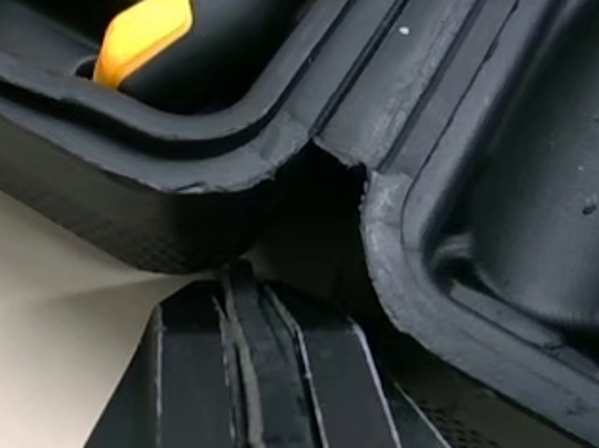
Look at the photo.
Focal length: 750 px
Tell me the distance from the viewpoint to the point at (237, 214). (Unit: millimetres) 79 millimetres.
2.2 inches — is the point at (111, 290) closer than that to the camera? no
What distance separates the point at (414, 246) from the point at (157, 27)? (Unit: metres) Around 0.036 metres.
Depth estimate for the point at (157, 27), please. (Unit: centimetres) The camera is 8.2 centimetres from the point at (157, 27).
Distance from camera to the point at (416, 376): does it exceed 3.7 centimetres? yes
